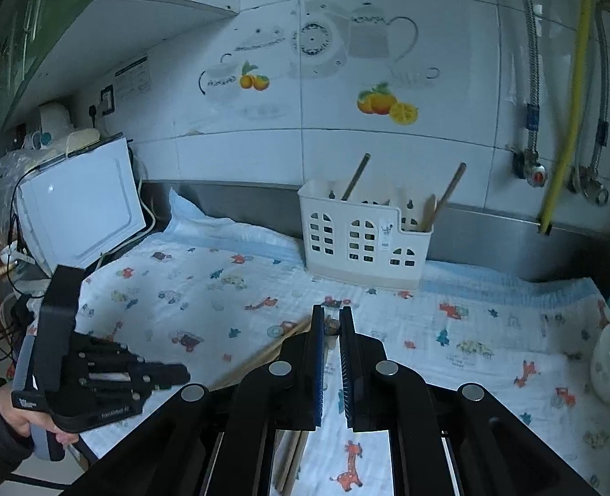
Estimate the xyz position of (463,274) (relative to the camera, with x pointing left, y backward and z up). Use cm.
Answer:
(-27.3, -42.8, -4.7)

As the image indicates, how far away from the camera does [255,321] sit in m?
0.379

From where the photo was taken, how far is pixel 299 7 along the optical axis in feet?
1.142

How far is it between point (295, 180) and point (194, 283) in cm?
26.3

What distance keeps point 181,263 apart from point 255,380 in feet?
1.633

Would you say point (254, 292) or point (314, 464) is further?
point (254, 292)

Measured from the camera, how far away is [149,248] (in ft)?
1.831

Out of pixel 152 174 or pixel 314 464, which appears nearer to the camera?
pixel 314 464

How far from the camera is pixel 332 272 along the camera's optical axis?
0.445m

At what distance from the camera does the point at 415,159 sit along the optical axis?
1.370 feet

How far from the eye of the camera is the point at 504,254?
15.76 inches

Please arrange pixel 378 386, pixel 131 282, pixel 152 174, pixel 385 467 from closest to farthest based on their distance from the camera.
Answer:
pixel 378 386, pixel 385 467, pixel 131 282, pixel 152 174

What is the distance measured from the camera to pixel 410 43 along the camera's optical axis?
32.3 centimetres

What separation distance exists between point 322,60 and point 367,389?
18.59 inches

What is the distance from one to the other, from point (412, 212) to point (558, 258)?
0.307 metres

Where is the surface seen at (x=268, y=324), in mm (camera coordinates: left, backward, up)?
(50, -372, -104)

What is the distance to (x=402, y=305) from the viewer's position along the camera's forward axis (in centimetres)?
38.6

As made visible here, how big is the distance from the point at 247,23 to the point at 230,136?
9.27 inches

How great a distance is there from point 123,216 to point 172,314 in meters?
0.354

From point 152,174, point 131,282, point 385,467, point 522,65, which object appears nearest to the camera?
point 385,467

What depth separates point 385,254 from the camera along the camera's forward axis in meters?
0.389

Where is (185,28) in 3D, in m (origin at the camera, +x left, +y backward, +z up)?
(0.260, -0.409, 0.447)

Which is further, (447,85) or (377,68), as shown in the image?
(377,68)
